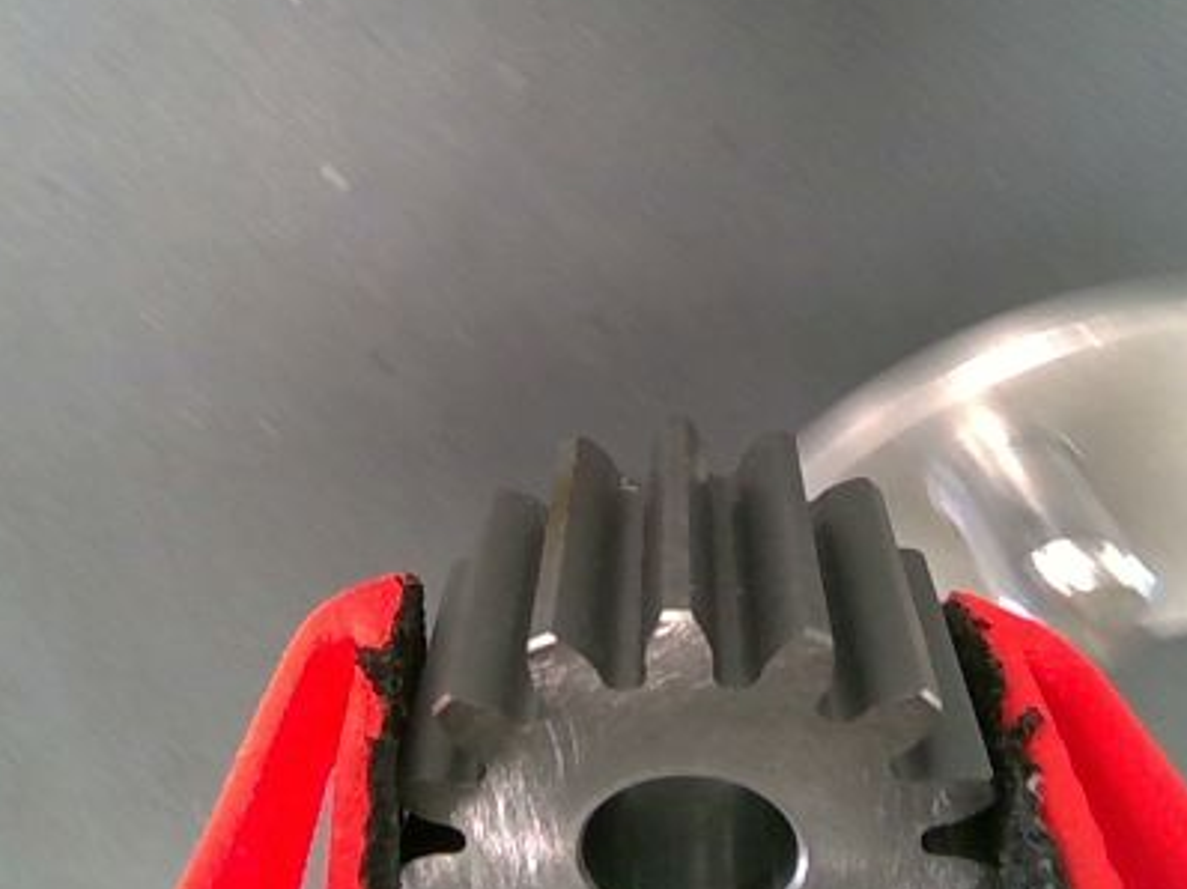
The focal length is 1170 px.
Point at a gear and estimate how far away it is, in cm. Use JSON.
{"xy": [696, 723], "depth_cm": 7.4}
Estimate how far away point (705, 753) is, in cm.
7.5
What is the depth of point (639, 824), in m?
0.09
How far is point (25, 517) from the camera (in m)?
0.15
